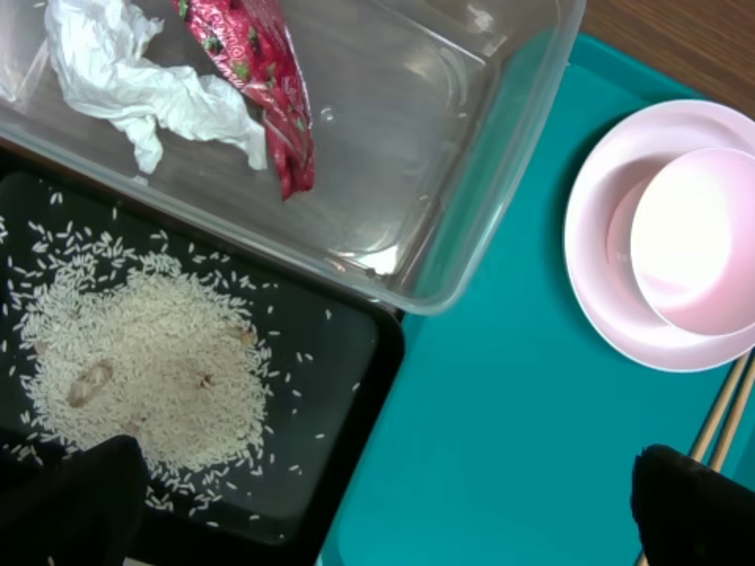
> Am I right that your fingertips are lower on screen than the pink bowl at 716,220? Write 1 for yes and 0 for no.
1
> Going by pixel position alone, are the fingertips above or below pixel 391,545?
Above
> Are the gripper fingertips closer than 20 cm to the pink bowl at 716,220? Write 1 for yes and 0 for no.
0
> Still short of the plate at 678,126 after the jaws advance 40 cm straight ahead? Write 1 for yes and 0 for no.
0
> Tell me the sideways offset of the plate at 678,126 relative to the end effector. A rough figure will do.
Right 20 cm
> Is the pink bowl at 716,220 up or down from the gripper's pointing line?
Down
